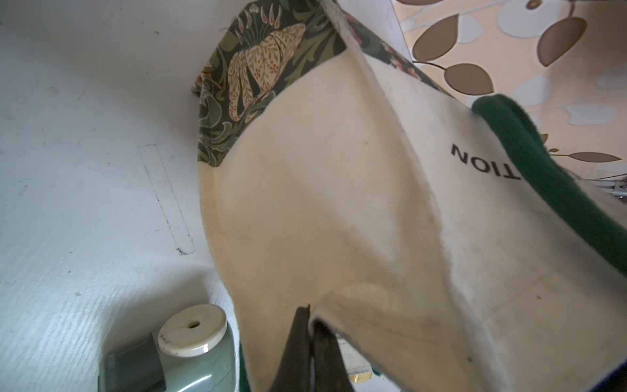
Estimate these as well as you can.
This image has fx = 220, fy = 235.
I want the one farther from the camera, the surface at (467, 50) or the surface at (216, 307).
surface at (467, 50)
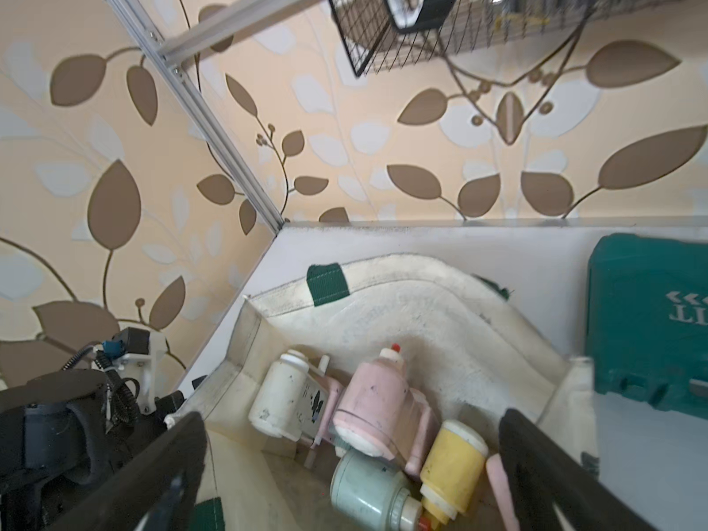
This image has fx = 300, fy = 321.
I want the one farther from the camera, the cream tote bag located at (443, 321) or the surface at (199, 30).
surface at (199, 30)
